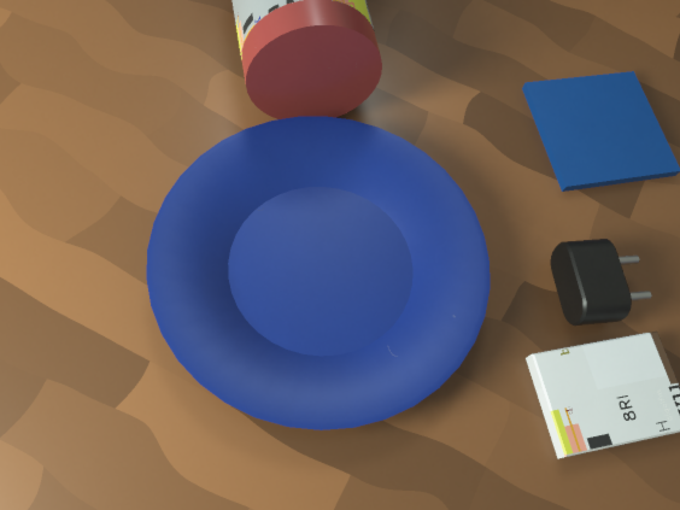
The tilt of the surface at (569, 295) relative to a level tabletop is 90 deg.
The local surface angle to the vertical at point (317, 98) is 0 deg.
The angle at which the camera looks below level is 64 deg.
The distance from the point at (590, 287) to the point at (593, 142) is 9.9 centimeters.
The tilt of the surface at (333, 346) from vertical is 90 deg.
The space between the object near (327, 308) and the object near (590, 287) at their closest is 3.7 centimeters.
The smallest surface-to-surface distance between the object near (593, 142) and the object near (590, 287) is 3.6 centimeters.
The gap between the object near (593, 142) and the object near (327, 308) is 6.0 centimeters.
